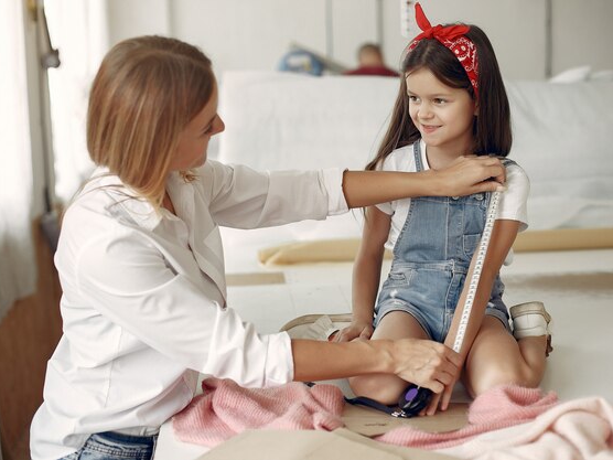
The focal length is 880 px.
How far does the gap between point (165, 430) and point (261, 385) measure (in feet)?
0.62

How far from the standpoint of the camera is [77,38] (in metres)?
3.81

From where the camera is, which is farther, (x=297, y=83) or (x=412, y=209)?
(x=297, y=83)

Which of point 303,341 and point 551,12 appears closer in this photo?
point 303,341

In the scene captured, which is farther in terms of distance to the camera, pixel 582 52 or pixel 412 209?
pixel 582 52

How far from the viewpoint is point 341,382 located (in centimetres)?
161

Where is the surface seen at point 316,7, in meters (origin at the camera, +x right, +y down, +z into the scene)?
(0.06, -1.18, 4.66)

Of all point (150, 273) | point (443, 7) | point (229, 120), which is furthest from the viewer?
point (443, 7)

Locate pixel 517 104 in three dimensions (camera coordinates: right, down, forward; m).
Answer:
(0.80, -0.48, 3.34)

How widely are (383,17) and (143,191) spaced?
353cm

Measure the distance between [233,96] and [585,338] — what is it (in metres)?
1.92

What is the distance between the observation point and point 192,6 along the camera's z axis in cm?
466

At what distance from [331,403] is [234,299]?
0.78 m

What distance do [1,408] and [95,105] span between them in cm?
132

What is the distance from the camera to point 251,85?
337 centimetres

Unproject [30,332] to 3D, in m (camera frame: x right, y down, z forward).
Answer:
(-0.87, 0.32, 2.76)

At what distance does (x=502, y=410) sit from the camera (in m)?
1.32

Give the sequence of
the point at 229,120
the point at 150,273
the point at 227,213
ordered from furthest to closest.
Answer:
1. the point at 229,120
2. the point at 227,213
3. the point at 150,273

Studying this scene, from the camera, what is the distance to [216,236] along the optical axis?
1516mm

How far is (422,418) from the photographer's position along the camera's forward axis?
140 centimetres

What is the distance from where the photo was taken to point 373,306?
180 centimetres

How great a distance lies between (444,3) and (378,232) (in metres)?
2.39

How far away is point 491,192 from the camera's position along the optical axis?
164 cm
